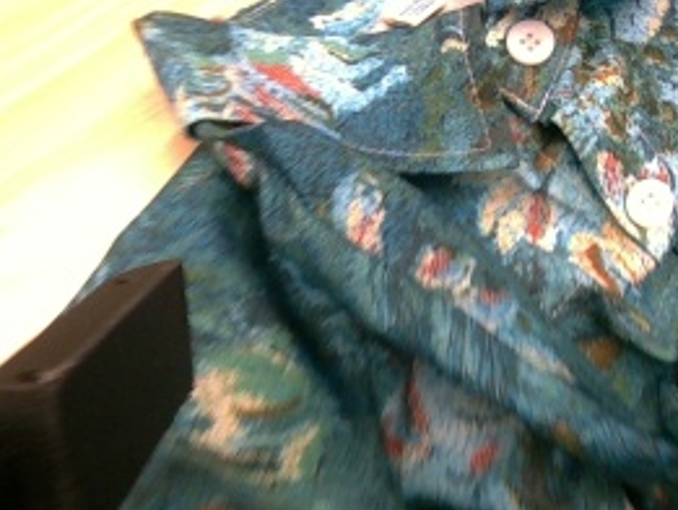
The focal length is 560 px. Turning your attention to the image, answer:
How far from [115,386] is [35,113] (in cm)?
12.6

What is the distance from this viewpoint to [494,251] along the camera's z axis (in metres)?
0.148

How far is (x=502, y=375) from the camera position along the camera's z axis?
104mm

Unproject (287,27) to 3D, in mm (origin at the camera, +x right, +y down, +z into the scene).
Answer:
(-16, -71, 177)

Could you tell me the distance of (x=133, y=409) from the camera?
77mm

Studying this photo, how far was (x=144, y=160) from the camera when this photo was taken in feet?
0.531

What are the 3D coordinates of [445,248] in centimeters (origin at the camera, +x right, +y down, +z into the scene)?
(2.4, -0.1, 12.5)

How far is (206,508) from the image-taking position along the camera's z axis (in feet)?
0.338

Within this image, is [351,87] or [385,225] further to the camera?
[351,87]

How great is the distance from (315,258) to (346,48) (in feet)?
0.246

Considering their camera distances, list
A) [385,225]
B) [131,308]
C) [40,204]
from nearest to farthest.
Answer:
[131,308] < [385,225] < [40,204]

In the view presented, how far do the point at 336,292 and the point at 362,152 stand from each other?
0.045 m

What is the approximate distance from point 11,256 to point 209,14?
0.097 meters

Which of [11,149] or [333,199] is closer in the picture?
[333,199]

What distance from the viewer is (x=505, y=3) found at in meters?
0.146

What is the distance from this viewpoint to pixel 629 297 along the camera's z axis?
0.429 feet

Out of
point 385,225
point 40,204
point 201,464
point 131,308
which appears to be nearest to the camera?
point 131,308

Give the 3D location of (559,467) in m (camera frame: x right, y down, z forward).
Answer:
(0.045, 0.043, 0.111)

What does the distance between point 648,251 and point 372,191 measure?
0.072 meters

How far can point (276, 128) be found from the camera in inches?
5.75

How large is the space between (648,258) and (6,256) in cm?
16.4

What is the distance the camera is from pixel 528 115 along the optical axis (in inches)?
5.94

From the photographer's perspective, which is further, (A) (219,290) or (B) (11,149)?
(B) (11,149)
